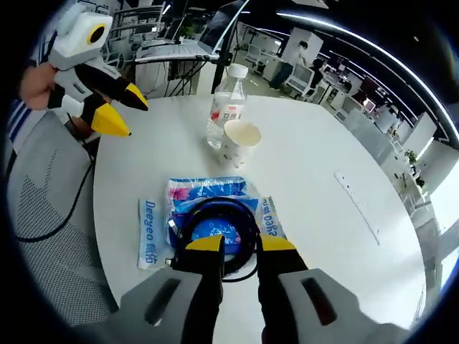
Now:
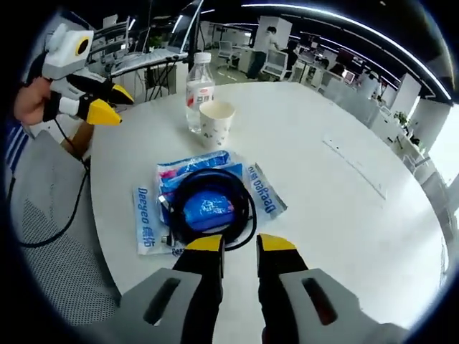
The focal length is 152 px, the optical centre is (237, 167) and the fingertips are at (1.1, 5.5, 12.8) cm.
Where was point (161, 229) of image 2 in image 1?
[165, 248]
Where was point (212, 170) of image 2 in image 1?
[226, 200]
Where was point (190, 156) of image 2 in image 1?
[205, 176]
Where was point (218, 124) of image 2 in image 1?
[241, 150]
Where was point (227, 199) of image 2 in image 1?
[236, 230]
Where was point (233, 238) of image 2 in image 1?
[237, 267]
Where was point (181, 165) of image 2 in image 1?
[194, 185]
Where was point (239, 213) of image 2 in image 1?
[245, 245]
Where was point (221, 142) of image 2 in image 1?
[239, 166]
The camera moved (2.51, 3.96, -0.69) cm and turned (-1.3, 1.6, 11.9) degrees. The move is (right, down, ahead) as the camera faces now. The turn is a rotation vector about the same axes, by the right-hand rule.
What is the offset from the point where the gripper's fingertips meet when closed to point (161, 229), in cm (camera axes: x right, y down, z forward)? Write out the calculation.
Same point in image 1: (165, 248)
Lens distortion: too large to triangulate
Estimated depth ~ 17.2 cm
Right of the camera ~ -10.2 cm
Down from the camera ~ 8.3 cm
From the fingertips = (right, down, depth) - fingertips = (-10.2, 8.3, 17.2) - (1.1, 5.5, 12.8) = (-11.3, 2.8, 4.4) cm
Between the fingers? no
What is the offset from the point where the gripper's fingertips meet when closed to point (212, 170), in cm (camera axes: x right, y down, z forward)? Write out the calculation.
Same point in image 1: (226, 200)
Lens distortion: small
Corrected for the turn = (226, 200) rotated by (1.3, -1.6, -11.9) degrees = (228, 198)
Parallax in y = 198 - 170 = 28 px
Pixels from centre = 198 - 167 = 31 px
Depth = (focal length * move down - pixels from centre * move ahead) / parallax = (152 * 3.96 - 31 * (-0.69)) / 28 = (601.92 - (-21.39)) / 28 = 623.31 / 28 = 22.3 cm
Right of the camera = (x - centre x) * depth / focal length = (212 - 237) * 22.3 / 152 = -3.7 cm
Down from the camera = (y - centre y) * depth / focal length = (170 - 167) * 22.3 / 152 = 0.4 cm
From the fingertips = (right, down, depth) - fingertips = (-3.7, 0.4, 22.3) - (1.1, 5.5, 12.8) = (-4.8, -5.1, 9.5) cm
Between the fingers? no
